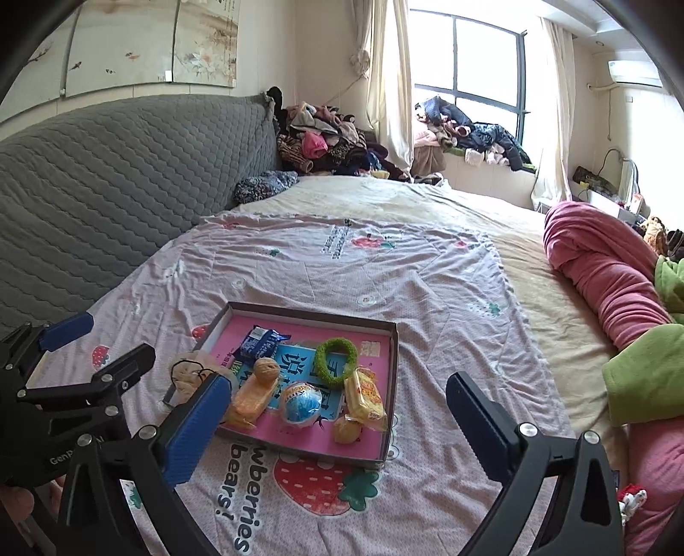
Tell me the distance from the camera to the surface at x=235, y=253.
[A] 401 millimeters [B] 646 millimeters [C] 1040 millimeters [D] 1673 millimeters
[B] 646 millimeters
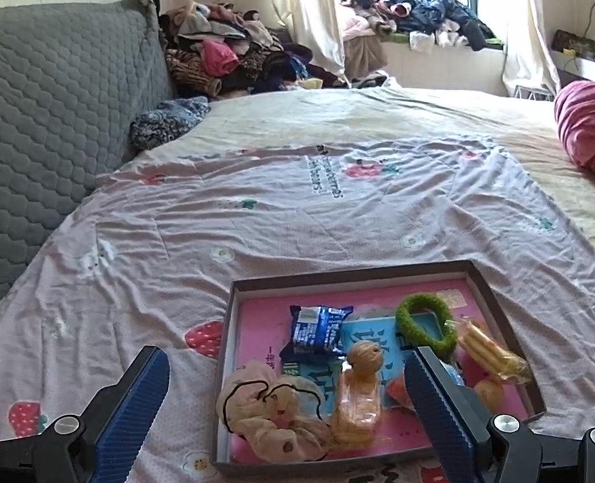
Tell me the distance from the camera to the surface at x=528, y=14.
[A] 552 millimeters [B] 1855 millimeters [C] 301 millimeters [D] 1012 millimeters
[B] 1855 millimeters
